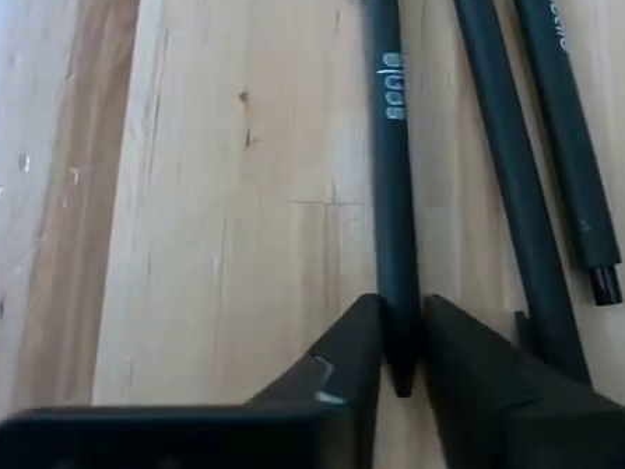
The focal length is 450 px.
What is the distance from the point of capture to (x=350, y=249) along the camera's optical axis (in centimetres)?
11.2

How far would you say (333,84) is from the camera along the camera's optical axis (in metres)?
0.120

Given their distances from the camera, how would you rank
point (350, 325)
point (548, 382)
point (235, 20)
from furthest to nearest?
point (235, 20)
point (350, 325)
point (548, 382)

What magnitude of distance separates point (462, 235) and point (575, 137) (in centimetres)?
3.8

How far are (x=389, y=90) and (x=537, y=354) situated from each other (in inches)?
2.88

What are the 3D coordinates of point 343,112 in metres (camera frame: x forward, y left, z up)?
(0.119, -0.008, 0.032)

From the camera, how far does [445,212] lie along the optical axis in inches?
4.41

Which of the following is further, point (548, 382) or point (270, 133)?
point (270, 133)

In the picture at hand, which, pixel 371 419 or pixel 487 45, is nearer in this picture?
pixel 371 419

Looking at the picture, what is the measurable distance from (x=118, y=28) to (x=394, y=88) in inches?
3.00

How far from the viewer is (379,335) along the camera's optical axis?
0.087m

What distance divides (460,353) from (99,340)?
85 millimetres

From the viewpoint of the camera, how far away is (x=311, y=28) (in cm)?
12.4

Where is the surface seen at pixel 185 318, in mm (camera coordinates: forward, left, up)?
(112, 30, -20)

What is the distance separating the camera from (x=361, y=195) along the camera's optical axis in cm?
11.4

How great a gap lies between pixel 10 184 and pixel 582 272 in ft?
0.476

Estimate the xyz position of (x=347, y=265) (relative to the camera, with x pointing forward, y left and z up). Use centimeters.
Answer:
(11.1, -0.9, -0.8)

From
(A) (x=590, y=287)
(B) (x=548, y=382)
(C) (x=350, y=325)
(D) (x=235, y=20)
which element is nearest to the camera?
(B) (x=548, y=382)

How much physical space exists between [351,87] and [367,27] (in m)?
0.017

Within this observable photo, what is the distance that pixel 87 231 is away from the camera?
118 mm

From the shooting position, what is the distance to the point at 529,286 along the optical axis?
3.99 inches

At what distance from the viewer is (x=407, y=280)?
103 mm
